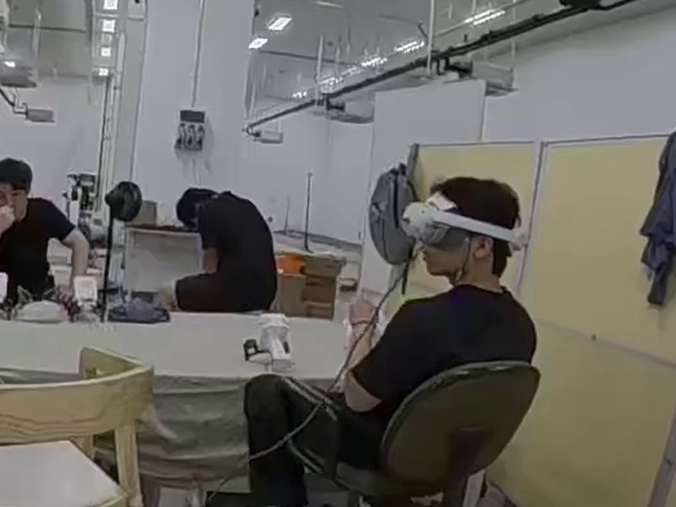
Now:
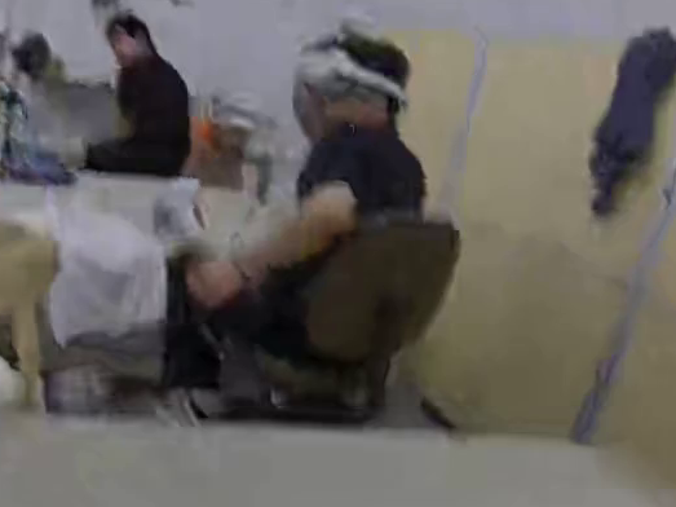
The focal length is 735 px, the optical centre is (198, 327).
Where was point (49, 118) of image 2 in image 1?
[144, 262]
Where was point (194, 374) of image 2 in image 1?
[285, 492]
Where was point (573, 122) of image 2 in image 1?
[624, 220]
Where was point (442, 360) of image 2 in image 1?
[525, 464]
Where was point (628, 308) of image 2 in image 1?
out of view
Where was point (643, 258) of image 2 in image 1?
out of view
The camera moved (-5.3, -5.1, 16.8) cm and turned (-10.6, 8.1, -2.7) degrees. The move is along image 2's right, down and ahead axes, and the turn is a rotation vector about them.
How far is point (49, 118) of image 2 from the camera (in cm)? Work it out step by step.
In image 1: (144, 262)
Lens distortion: too large to triangulate
Estimated depth ~ 603.3 cm
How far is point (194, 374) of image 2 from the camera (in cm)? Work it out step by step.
In image 1: (285, 492)
Lens distortion: small
Without the rotation = (285, 492) rotated by (10.6, -8.1, 2.7) degrees = (175, 354)
Disparity in y = 354 - 374 = -20 px
Pixels from centre = 354 - 327 = 27 px
Depth = (focal length * move down - pixels from centre * move ahead) / disparity = (735 * (-5.1) - 27 * 16.8) / (-20) = (-3748.5 - 453.6) / (-20) = -4202.1 / (-20) = 210.1 cm
